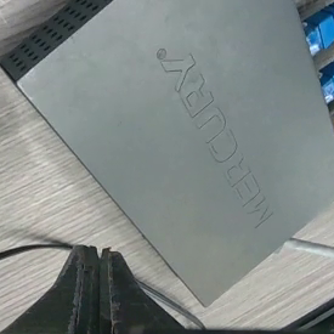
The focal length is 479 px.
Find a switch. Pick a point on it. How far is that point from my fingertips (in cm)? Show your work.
Where the fingertips would meet: pixel (97, 255), depth ≈ 14.9 cm
Switch: pixel (204, 109), depth ≈ 18.5 cm
Ahead = object depth − fingertip depth = 18.5 − 14.9 = 3.6 cm
Right of the fingertips ≈ 4.1 cm
Down from the fingertips ≈ -5.2 cm
Straight-line distance = √(ahead² + right² + down²) = √(3.6² + 4.1² + (-5.2)²) = 7.5 cm
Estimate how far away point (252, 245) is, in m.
0.238
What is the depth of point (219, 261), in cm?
23.4
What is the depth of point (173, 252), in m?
0.218
